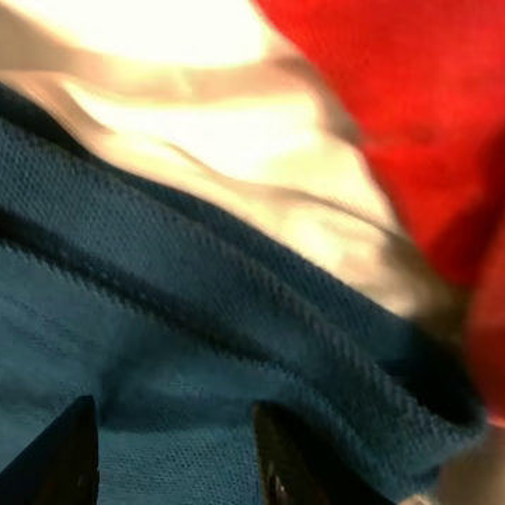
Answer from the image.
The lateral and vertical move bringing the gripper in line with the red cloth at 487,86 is 4.2 centimeters right and 6.6 centimeters up.
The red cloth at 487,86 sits 6.2 centimeters from the camera.
